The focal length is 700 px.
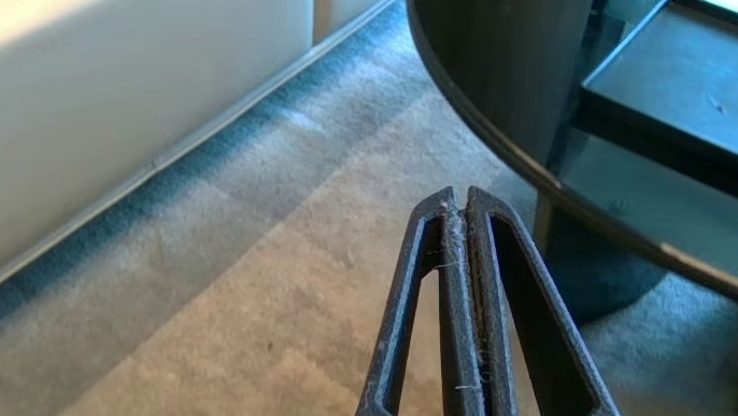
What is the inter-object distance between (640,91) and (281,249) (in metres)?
0.613

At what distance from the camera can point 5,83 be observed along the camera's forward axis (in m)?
0.762

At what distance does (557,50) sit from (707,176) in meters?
0.208

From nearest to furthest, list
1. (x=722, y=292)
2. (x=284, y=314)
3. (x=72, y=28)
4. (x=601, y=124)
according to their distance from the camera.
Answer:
(x=722, y=292)
(x=601, y=124)
(x=72, y=28)
(x=284, y=314)

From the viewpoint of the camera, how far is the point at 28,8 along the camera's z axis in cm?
76.9

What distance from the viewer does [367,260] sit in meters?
1.083

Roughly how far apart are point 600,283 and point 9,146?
748mm

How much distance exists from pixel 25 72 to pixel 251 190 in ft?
1.513

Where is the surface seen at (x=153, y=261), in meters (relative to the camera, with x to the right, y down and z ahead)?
(-0.321, 0.082, 1.071)

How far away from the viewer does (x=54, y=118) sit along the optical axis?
2.744ft

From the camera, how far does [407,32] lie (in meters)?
1.551

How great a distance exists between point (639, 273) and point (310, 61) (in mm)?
668

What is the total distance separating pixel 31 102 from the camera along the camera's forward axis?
79.8 centimetres

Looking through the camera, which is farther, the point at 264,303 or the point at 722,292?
the point at 264,303

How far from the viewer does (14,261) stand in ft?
2.917

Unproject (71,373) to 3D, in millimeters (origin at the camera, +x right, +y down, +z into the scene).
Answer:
(-389, 218, 931)

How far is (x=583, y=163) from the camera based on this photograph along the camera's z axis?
0.590m

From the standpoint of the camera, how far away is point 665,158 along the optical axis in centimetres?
59.8

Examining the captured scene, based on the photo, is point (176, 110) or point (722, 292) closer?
point (722, 292)

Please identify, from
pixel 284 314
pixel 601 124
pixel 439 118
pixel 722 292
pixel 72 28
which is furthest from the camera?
pixel 439 118

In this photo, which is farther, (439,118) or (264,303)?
(439,118)

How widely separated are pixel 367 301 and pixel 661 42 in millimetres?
524

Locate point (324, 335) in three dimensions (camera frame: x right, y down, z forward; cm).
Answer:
(-6.1, 18.0, 98.0)
